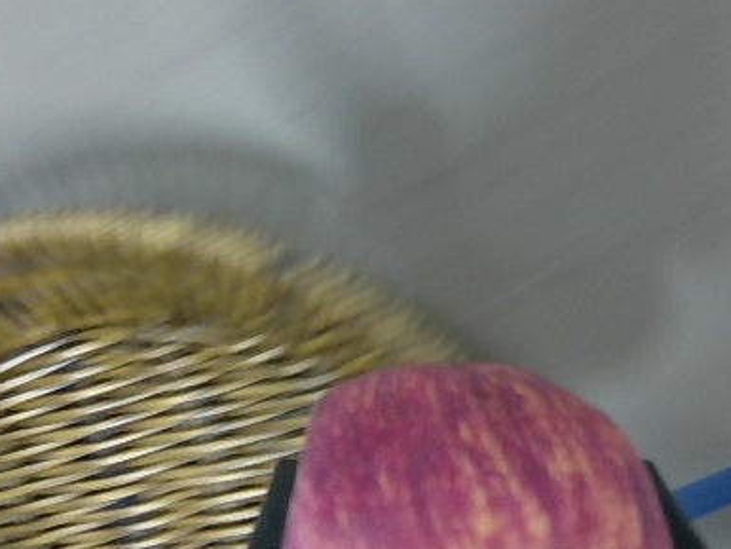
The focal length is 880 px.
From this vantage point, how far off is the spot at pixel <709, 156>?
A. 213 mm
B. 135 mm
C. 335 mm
A.
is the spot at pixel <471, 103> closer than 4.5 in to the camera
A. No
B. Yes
A.
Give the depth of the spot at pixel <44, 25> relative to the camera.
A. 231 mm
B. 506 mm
A.
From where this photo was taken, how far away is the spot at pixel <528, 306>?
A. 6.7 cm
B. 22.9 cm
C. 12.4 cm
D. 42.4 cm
B.
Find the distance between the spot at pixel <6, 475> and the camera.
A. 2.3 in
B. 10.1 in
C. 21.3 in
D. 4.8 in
B.
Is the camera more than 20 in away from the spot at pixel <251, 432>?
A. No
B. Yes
A.
